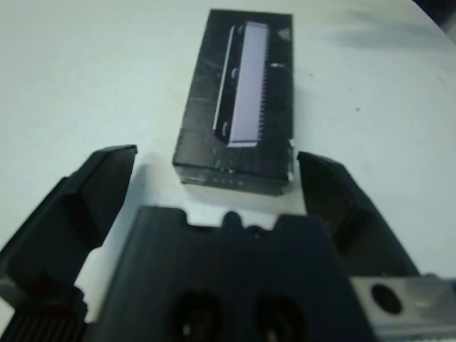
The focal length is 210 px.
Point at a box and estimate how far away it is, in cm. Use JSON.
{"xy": [235, 145], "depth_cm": 10.4}
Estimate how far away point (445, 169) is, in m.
0.13
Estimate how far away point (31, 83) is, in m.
0.19
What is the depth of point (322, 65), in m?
0.20
